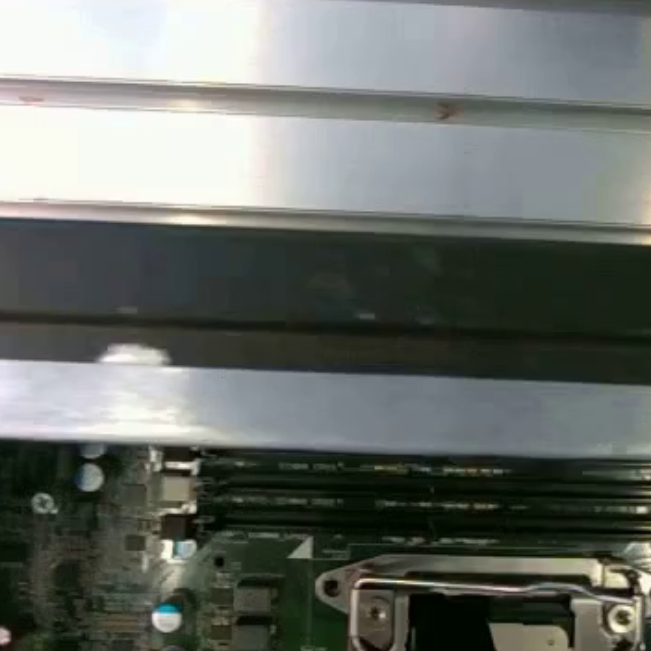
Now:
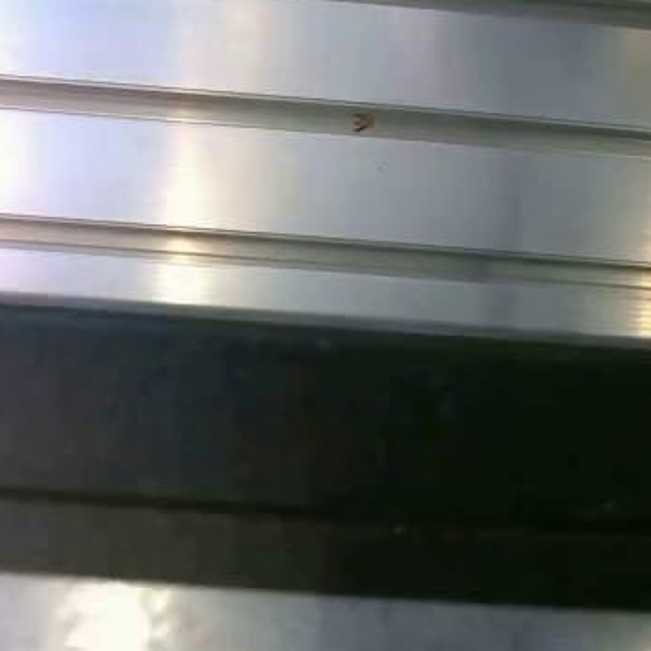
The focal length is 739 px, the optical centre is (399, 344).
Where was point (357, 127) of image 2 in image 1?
[441, 115]
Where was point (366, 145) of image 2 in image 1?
[451, 131]
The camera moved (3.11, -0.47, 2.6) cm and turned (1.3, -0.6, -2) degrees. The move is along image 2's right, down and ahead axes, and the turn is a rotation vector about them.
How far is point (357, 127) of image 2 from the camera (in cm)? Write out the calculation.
Same point in image 1: (441, 115)
Lens distortion: small
Corrected for the turn = (441, 115) rotated by (-1.3, 0.6, 2) degrees = (456, 135)
Disparity in x = 456 - 357 = 99 px
Pixels from centre = 456 - 399 = 57 px
Depth = (focal length * move right - pixels from centre * move ahead) / disparity = (739 * 3.11 - 57 * 2.6) / 99 = (2298.29 - 148.2) / 99 = 2150.09 / 99 = 21.7 cm
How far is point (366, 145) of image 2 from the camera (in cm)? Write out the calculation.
Same point in image 1: (451, 131)
Lens distortion: small
Corrected for the turn = (451, 131) rotated by (-1.3, 0.6, 2) degrees = (466, 151)
Disparity in x = 466 - 366 = 100 px
Pixels from centre = 466 - 399 = 67 px
Depth = (focal length * move right - pixels from centre * move ahead) / disparity = (739 * 3.11 - 67 * 2.6) / 100 = (2298.29 - 174.2) / 100 = 2124.09 / 100 = 21.2 cm
